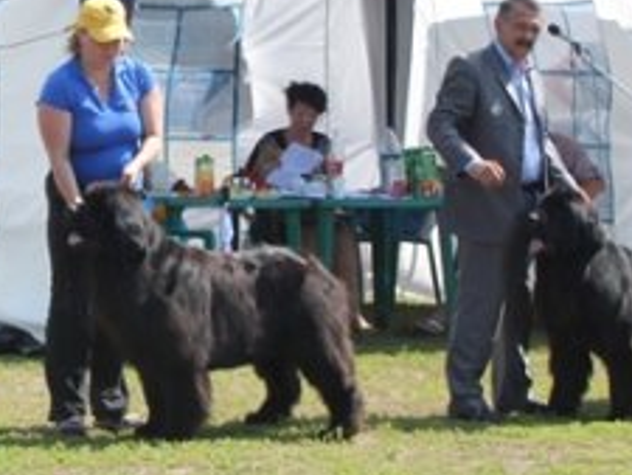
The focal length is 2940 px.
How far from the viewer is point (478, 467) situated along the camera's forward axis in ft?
28.4

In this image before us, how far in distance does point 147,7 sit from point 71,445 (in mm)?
5820

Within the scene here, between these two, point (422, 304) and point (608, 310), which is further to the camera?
point (422, 304)

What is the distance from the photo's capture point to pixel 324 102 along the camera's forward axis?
13647 millimetres

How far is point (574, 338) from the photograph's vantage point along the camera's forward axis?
961 centimetres

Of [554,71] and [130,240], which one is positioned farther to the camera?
[554,71]

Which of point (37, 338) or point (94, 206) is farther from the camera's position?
point (37, 338)

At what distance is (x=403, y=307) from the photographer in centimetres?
1449

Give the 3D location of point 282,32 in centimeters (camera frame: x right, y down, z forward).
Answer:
(-17, -106, 1521)

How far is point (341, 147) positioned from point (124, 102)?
591 cm

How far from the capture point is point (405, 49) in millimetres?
14961

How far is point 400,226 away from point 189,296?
5.10 meters

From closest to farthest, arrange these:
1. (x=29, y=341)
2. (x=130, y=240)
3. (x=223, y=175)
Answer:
(x=130, y=240) < (x=29, y=341) < (x=223, y=175)

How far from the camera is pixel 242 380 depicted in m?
11.0

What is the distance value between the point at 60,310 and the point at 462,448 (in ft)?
4.35

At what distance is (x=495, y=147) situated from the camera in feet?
31.2

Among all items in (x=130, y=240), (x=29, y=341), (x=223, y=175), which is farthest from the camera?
(x=223, y=175)

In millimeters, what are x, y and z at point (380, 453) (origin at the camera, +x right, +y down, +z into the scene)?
(195, 654, 8914)

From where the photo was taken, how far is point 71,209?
884cm

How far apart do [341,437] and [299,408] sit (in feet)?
2.53

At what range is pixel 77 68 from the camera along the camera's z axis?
9.23 metres

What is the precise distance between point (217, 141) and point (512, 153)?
5.44 m

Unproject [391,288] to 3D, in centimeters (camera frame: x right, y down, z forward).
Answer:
(35, 24, 1383)
